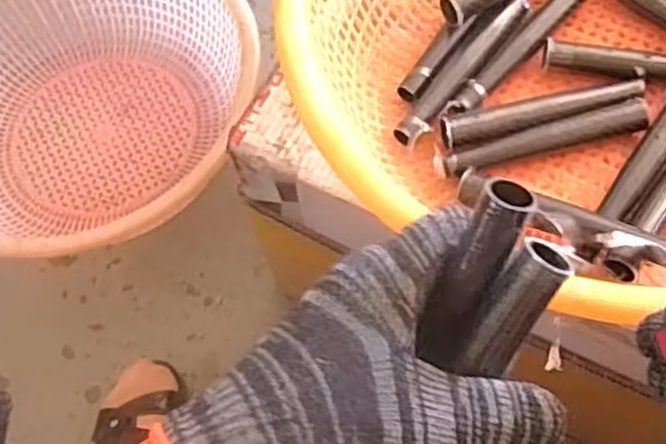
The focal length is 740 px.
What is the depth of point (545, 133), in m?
0.52
